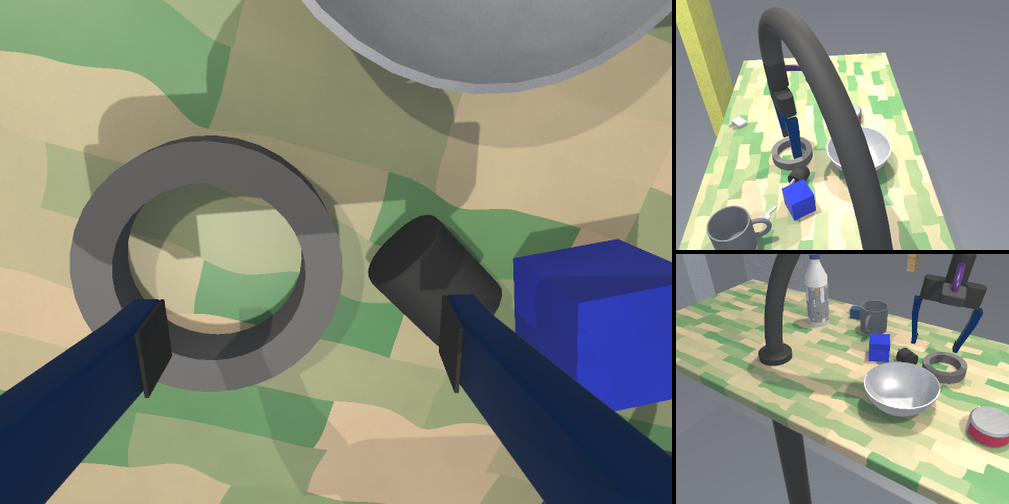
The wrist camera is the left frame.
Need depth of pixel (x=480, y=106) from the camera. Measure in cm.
Roughly 22.0 cm from the viewpoint.
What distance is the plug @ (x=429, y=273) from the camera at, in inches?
Estimated at 7.8 in.
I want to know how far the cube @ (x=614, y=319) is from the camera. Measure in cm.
Estimated at 19.8 cm.
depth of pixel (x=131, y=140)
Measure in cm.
20.5 cm, roughly.
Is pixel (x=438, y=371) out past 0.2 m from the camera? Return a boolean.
true
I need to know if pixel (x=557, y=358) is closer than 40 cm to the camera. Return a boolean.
true
